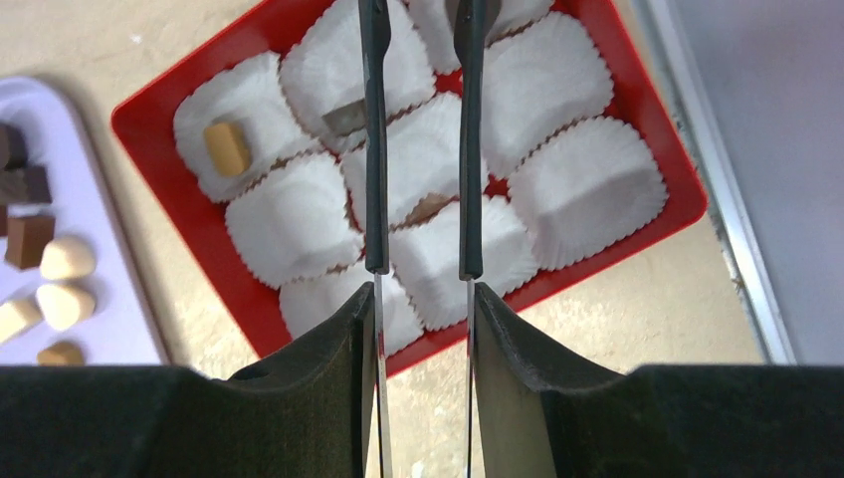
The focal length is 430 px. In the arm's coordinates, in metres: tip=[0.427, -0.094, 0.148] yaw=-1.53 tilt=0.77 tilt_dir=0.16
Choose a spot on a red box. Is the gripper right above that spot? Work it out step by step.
Red box: at (271, 29)
Spot straight below the gripper: (450, 243)
Gap right in the image ≈ -0.097 m
Gap up in the image ≈ 0.121 m
Image right, in the arm's axes = (cos(yaw), sin(yaw)) = (cos(-1.53), sin(-1.53)) = (0.041, -0.999)
Image up, in the arm's axes = (-sin(yaw), cos(yaw)) = (0.999, 0.041)
Move = gap right * image right + gap up * image up = -0.097 * (0.041, -0.999) + 0.121 * (0.999, 0.041) = (0.117, 0.102) m
New position = tip + move = (0.427, -0.094) + (0.117, 0.102) = (0.544, 0.008) m
Length of the move = sqrt(0.117^2 + 0.102^2) = 0.155 m
Lined up (within 0.02 m)? 0.155 >= 0.02, so no
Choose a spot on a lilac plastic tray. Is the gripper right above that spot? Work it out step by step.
Lilac plastic tray: at (115, 336)
Spot straight below the gripper: (450, 243)
Gap right in the image ≈ -0.245 m
Gap up in the image ≈ -0.072 m
Image right, in the arm's axes = (cos(yaw), sin(yaw)) = (cos(-1.53), sin(-1.53)) = (0.041, -0.999)
Image up, in the arm's axes = (-sin(yaw), cos(yaw)) = (0.999, 0.041)
Move = gap right * image right + gap up * image up = -0.245 * (0.041, -0.999) + (-0.072) * (0.999, 0.041) = (-0.082, 0.242) m
New position = tip + move = (0.427, -0.094) + (-0.082, 0.242) = (0.345, 0.148) m
Length of the move = sqrt((-0.082)^2 + 0.242^2) = 0.256 m
Lined up (within 0.02 m)? 0.256 >= 0.02, so no
